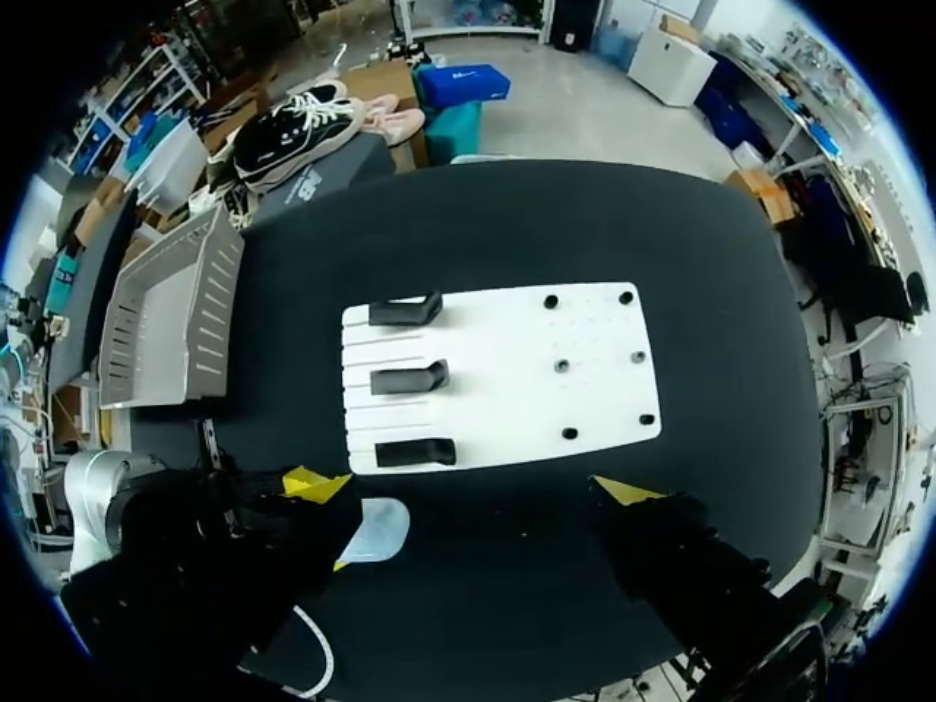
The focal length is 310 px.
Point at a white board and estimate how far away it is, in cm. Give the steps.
Position in the image: (505, 408)
Endpoints: (488, 291), (508, 464)
Size in pixels = √((508 − 488)² + (464 − 291)²) = 174 px
True size ≈ 15.8 cm
Distance = focal length × true size / size in pixels = 310 × 15.8 / 174 = 28.1 cm
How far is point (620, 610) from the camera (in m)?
0.235
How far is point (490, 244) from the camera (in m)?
0.299
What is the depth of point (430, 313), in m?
0.252
